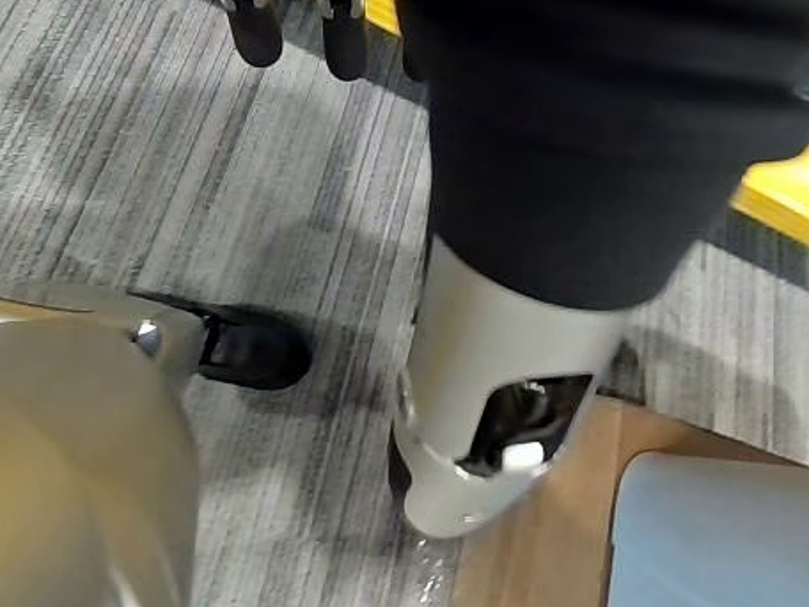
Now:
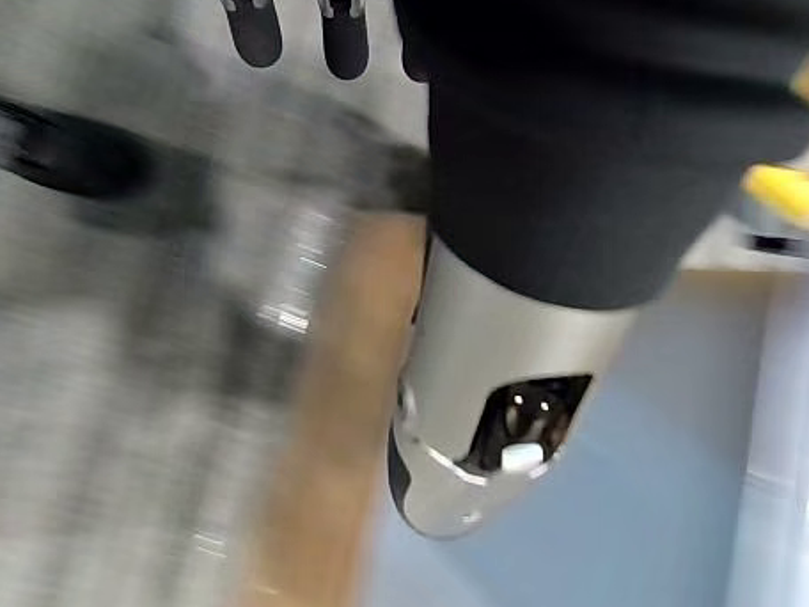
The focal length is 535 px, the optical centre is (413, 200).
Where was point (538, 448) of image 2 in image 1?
on the gripper
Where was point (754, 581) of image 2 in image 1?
out of view
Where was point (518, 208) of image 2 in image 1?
on the gripper
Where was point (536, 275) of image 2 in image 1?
on the gripper
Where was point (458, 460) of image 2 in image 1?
on the gripper
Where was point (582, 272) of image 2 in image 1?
on the gripper
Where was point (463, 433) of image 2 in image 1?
on the gripper
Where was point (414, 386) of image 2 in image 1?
on the gripper
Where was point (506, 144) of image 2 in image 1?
on the gripper
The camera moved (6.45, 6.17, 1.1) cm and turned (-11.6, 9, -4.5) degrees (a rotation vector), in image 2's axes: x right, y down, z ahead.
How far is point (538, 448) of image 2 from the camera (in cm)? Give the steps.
Same point in image 1: it moves with the camera, so can't triangulate
Depth by eye ≈ 8.8 cm
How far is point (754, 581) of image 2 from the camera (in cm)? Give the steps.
Same point in image 1: out of view, so can't triangulate
Depth by eye ≈ 23.0 cm
